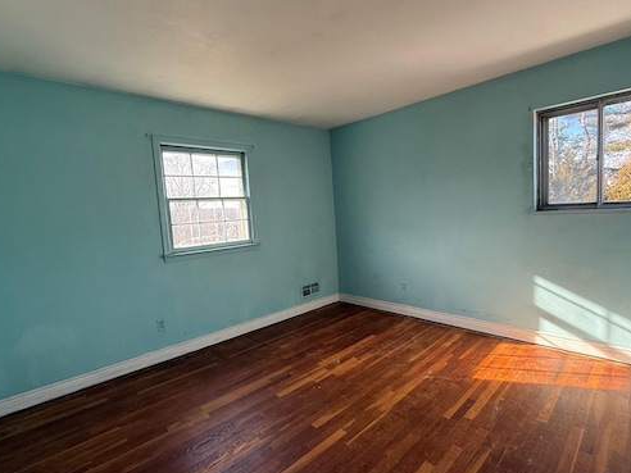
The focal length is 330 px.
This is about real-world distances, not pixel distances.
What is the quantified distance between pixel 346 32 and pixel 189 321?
3021 mm

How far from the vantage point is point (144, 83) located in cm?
290

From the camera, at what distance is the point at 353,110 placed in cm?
394

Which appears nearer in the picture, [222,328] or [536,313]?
[536,313]

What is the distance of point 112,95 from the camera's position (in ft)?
9.95

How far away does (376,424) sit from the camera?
6.91 ft

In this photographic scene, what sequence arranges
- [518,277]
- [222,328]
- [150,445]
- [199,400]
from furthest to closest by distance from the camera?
[222,328], [518,277], [199,400], [150,445]

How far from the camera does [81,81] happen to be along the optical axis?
110 inches

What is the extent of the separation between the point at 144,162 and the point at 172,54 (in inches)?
46.7

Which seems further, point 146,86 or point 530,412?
point 146,86

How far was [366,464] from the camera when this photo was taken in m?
1.78

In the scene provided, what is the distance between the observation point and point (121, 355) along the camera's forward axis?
10.2ft

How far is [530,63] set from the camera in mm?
2762

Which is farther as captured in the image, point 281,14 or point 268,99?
point 268,99

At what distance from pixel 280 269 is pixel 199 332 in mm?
1214

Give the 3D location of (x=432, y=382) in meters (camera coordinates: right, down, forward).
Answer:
(0.93, 1.15, 2.54)

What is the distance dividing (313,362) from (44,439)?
1.95 meters

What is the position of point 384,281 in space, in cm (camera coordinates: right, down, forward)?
(93, 60, 437)

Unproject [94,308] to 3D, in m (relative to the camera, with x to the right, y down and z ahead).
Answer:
(-1.91, 0.62, 2.97)

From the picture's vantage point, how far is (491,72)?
115 inches

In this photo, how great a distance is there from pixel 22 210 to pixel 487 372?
12.7 ft

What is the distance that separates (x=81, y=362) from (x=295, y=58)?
3.06 meters

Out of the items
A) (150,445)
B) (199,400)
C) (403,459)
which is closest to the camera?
(403,459)
